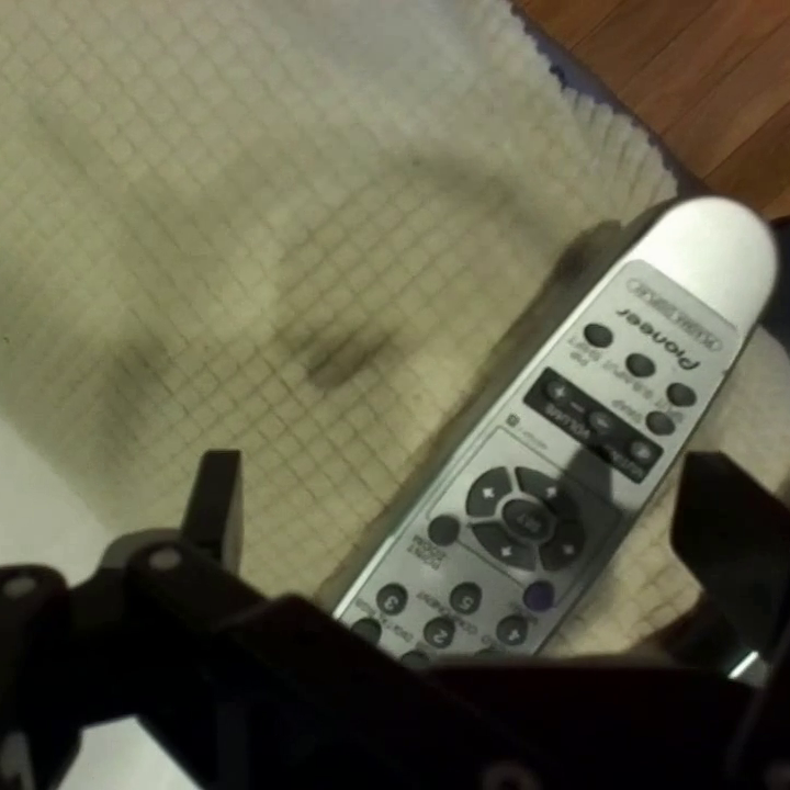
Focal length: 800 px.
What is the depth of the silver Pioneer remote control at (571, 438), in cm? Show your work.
Actual size ≈ 4.3 cm
Endpoints: (505, 384), (648, 501)
Size in pixels = √((648 − 505)² + (501 − 384)²) = 185 px
Distance = focal length × actual size / size in pixels = 800 × 4.3 / 185 = 18.6 cm
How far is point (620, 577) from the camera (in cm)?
20.4
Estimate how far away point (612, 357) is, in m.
0.18
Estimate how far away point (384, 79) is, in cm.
20.8
